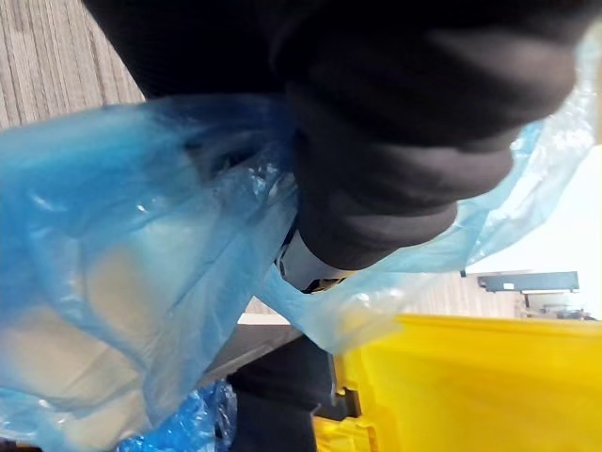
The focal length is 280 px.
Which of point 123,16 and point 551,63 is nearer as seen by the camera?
point 551,63

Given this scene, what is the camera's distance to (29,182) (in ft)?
0.309

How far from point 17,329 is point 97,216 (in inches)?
2.89

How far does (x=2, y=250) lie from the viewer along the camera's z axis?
0.099 metres

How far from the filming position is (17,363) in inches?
5.58

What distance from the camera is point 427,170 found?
74mm

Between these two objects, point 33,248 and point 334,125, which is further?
point 33,248

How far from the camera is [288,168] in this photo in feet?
0.331

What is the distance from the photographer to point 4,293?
0.345 ft

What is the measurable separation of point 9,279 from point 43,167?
0.049m

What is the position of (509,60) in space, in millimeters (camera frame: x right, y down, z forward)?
(42, -36, 59)

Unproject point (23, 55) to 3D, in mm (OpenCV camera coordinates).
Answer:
(-591, -373, 577)

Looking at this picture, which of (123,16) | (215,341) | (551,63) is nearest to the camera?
(551,63)

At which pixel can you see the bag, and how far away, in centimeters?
[122,282], 12.8 centimeters

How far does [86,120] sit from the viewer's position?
90 mm

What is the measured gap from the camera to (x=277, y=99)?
10.2 cm

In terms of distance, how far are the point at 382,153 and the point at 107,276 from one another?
12.7 cm

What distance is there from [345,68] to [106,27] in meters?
0.089
